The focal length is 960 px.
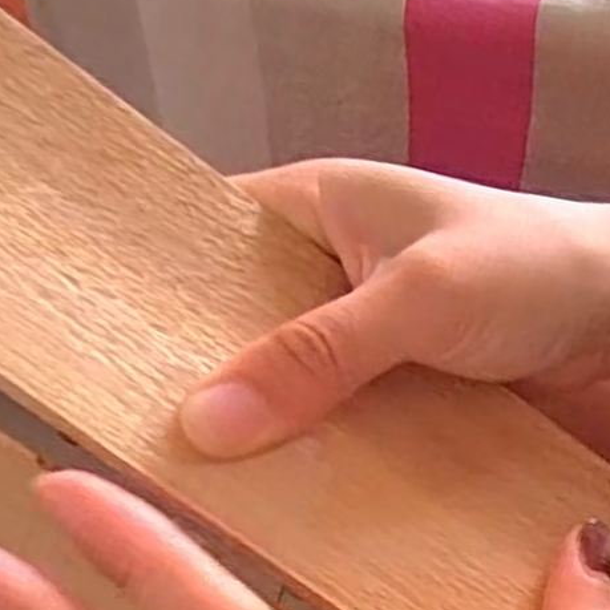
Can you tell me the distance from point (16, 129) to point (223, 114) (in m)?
0.303

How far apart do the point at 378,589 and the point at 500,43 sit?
11.89 inches

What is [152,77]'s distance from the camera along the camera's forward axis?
507 mm

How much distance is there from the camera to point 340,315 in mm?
200

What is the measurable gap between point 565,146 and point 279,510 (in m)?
0.307

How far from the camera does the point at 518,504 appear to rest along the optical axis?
223mm

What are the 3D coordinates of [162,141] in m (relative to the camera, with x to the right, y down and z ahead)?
(-0.033, -0.038, 0.226)

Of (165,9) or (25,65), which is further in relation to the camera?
(165,9)

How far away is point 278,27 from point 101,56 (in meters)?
0.108

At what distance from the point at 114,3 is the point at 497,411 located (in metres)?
0.343

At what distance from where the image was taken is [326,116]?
493 millimetres

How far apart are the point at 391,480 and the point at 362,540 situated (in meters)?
0.016

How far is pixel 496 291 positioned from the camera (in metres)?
0.209

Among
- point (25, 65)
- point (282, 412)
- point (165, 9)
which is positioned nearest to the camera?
point (282, 412)

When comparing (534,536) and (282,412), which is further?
(534,536)

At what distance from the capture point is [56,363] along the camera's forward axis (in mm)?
195

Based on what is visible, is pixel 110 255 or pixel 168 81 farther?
pixel 168 81

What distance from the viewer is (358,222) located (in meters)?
0.226

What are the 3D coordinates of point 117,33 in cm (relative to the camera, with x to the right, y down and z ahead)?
(-9.7, -14.0, 50.1)

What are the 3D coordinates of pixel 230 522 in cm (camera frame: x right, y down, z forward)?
(-1.5, 4.4, 19.5)

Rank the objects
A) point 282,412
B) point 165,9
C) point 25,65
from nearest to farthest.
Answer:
point 282,412 → point 25,65 → point 165,9

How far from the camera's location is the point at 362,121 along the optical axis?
0.486 meters

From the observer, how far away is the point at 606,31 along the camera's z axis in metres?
0.412
